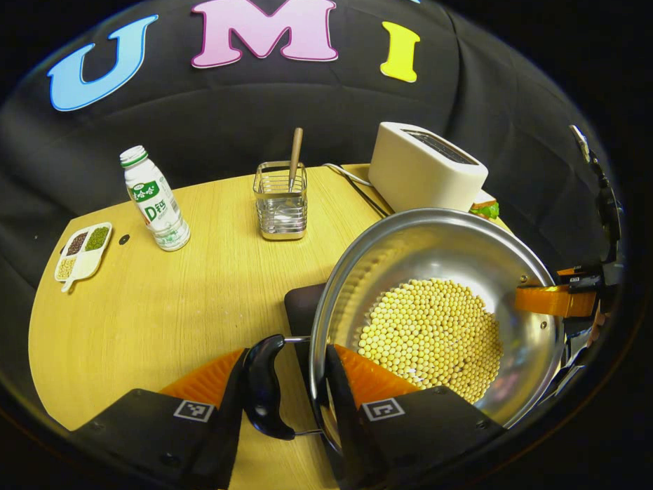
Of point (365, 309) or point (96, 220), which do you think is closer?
point (365, 309)

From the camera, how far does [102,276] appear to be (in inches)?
10.04

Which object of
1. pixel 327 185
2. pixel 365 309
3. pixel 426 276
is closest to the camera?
pixel 365 309

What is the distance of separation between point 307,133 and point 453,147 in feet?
1.254

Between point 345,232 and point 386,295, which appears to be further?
point 345,232

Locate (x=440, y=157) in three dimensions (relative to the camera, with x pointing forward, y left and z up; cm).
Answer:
(28.1, -17.5, 14.4)

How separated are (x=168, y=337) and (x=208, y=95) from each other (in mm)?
568

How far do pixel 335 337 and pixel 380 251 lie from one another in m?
0.090

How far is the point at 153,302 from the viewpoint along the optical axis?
25.0 centimetres

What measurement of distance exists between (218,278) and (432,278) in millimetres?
285

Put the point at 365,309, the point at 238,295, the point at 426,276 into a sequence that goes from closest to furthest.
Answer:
the point at 365,309 < the point at 426,276 < the point at 238,295

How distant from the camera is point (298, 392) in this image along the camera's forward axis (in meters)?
0.190

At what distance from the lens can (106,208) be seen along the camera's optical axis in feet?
1.301

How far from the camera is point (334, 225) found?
15.37 inches

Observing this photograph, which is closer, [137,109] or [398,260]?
[398,260]

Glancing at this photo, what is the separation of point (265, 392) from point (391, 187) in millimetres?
415

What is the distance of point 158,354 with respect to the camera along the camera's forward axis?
0.199m

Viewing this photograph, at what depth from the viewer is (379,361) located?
0.169m

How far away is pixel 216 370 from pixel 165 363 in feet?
0.644

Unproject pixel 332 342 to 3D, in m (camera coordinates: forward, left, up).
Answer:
(0.156, -0.007, -0.084)

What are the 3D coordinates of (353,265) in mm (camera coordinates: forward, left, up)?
(163, -20, -17)

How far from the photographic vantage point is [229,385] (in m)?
0.081

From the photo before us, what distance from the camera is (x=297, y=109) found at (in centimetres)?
47.8
